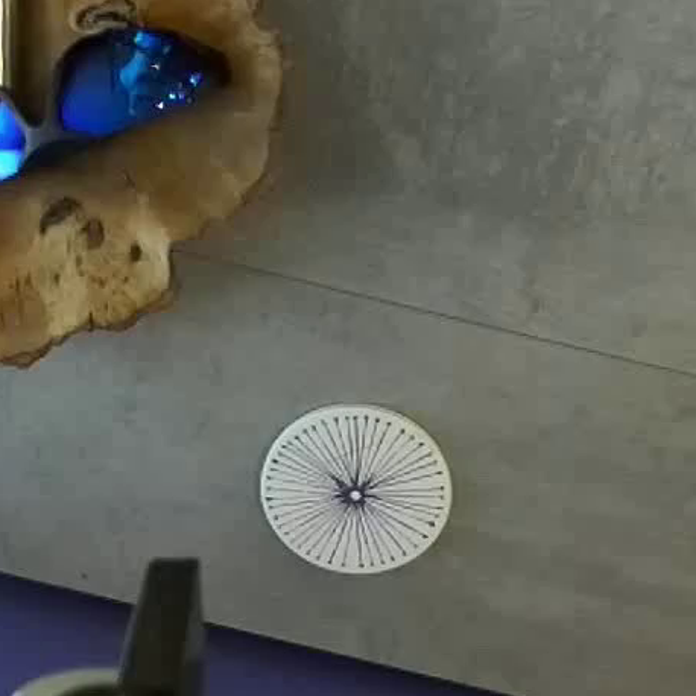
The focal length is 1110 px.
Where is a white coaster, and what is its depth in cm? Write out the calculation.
Position in the image: (353, 496)
Opposite edges: (261, 484), (452, 494)
Span in the image = sqrt((452 - 261)^2 + (494 - 484)^2) = 191 px
Real span: about 10.4 cm
Distance = focal length * real span / span in the image = 1110 * 10.4 / 191 = 60.4 cm
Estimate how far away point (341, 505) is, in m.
0.615
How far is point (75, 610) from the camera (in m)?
0.674
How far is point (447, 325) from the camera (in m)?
0.562
